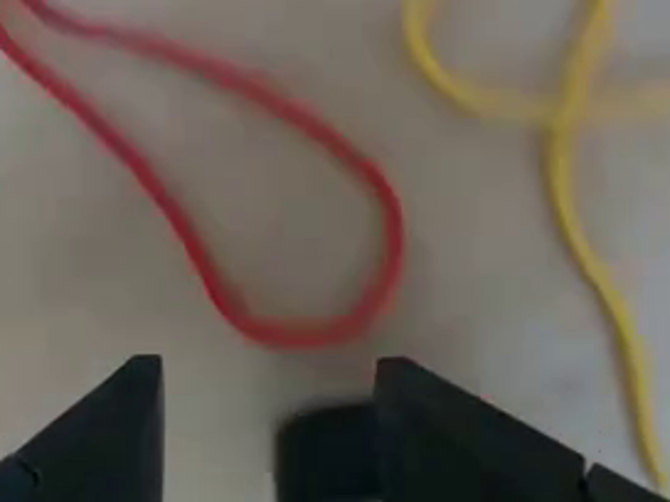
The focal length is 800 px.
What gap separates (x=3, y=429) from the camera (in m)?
0.121

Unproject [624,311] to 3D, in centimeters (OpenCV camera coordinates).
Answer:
(4.2, 0.9, 12.9)

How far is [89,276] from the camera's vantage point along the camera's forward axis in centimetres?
11.6

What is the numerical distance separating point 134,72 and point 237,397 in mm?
52

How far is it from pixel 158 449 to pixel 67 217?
0.131 ft

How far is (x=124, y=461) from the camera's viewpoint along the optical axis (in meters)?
0.074

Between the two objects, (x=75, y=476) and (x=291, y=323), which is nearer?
(x=75, y=476)

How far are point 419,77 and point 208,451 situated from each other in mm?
66

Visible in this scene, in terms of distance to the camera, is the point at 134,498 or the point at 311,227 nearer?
the point at 134,498

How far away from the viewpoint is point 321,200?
0.388 feet

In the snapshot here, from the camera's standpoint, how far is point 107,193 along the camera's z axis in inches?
4.46

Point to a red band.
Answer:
(190, 173)

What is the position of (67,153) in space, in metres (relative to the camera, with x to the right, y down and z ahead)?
(-0.039, -0.014, 0.111)

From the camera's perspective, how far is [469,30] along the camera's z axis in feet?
0.376

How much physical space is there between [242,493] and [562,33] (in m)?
0.084

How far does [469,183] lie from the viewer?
0.120m

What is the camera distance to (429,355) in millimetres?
127

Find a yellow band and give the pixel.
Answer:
[565, 134]

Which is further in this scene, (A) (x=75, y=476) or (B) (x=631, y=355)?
(B) (x=631, y=355)
